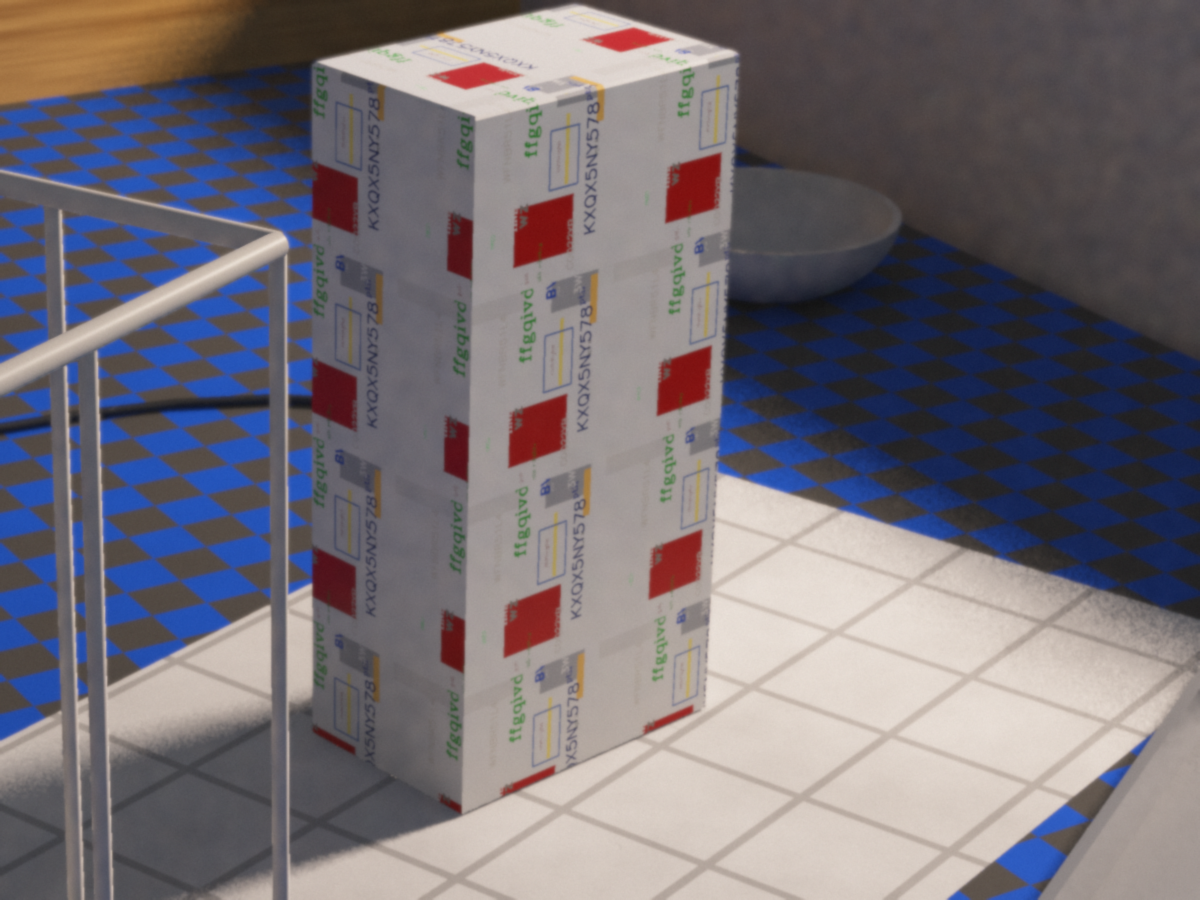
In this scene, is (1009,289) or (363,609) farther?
(1009,289)

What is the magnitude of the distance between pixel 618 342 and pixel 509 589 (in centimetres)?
6.6

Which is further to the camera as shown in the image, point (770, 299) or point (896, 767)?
point (770, 299)

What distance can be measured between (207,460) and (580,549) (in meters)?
0.234

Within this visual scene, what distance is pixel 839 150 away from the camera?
1.289 metres

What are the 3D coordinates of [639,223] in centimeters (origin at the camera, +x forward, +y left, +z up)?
(78.4, -1.0, 5.5)

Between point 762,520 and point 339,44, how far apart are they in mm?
518

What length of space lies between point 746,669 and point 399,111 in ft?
0.693

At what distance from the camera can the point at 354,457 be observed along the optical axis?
798mm

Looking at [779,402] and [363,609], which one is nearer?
[363,609]

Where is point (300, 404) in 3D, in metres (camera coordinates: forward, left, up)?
(1.049, 0.098, 0.015)

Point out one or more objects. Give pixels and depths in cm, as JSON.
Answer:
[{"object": "box", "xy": [516, 393], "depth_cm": 77.1}]

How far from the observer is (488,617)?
0.789 m

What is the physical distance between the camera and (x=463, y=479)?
2.526ft

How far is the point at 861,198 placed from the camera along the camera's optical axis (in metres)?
1.190

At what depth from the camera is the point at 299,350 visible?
1.096 meters

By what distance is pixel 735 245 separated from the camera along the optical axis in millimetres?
1197

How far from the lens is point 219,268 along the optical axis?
525 mm
